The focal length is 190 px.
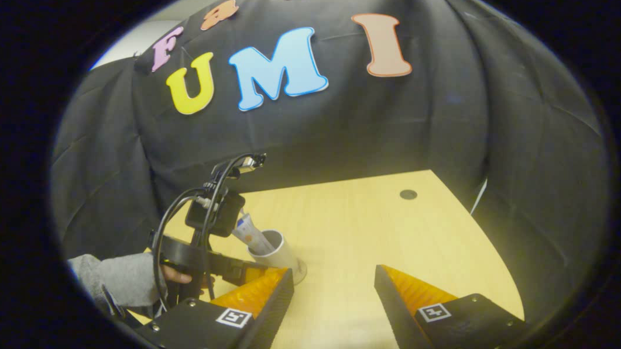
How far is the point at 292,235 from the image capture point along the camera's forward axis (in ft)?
1.545

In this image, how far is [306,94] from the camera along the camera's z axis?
23.29 inches

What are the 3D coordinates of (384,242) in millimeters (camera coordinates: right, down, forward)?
(165, 173, 370)

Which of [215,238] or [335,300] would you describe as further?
[215,238]

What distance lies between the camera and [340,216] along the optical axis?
506mm

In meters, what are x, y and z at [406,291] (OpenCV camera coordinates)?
(0.060, 0.084, 0.086)

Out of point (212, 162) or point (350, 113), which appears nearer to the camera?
point (350, 113)

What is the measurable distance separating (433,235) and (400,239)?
0.084 metres

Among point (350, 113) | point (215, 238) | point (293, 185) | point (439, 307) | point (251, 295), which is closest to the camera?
point (439, 307)

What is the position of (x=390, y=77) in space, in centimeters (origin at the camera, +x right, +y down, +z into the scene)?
(24.8, -37.3, 50.4)

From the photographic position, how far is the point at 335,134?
2.097 ft

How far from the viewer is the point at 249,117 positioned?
0.692 meters

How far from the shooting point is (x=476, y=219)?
0.532 metres

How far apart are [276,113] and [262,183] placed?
0.339 metres

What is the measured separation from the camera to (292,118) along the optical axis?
2.125 ft

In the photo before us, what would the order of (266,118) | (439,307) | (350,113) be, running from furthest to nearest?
(266,118)
(350,113)
(439,307)

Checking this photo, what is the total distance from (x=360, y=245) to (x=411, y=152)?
0.442m

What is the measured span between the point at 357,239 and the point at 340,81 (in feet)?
1.770

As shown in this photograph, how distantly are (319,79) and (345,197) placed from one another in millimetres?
455

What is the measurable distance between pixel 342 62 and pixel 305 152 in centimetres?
39.3

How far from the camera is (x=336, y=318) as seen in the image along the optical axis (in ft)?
0.740

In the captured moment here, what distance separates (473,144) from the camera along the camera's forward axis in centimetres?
49.0

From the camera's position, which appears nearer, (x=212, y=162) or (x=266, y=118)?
(x=266, y=118)
